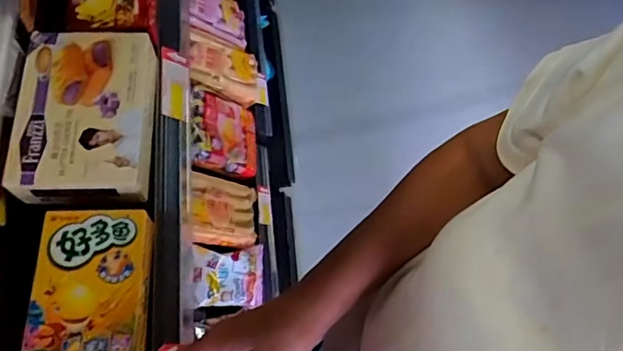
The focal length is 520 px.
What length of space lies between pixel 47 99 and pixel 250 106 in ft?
2.465

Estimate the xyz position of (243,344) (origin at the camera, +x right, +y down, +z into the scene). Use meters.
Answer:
(-0.052, 0.129, 0.395)

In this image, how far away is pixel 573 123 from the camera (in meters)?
0.287

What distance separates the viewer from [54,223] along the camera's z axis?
18.53 inches

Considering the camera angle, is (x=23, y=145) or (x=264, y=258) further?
(x=264, y=258)

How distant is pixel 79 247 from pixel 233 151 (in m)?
0.645

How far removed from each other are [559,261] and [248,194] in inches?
35.32

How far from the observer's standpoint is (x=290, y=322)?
0.406m

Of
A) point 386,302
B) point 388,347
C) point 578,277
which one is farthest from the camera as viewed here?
point 386,302

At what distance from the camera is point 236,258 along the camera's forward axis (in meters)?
1.050

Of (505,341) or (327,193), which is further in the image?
(327,193)

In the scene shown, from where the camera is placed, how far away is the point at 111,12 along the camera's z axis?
571mm

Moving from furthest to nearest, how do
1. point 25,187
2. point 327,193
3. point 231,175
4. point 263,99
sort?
point 327,193
point 263,99
point 231,175
point 25,187

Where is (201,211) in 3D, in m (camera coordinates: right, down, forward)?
(-0.215, 0.071, 1.008)

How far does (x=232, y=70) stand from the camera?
47.43 inches

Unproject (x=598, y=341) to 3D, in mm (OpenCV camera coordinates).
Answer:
(126, 73, 226)

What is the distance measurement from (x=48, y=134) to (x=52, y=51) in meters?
0.098

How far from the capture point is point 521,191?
305 millimetres

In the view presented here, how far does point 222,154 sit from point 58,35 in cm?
54.7

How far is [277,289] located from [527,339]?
3.716ft

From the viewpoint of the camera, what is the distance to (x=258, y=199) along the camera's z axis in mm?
1141

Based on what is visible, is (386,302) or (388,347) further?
(386,302)

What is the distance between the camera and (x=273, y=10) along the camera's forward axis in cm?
183.6
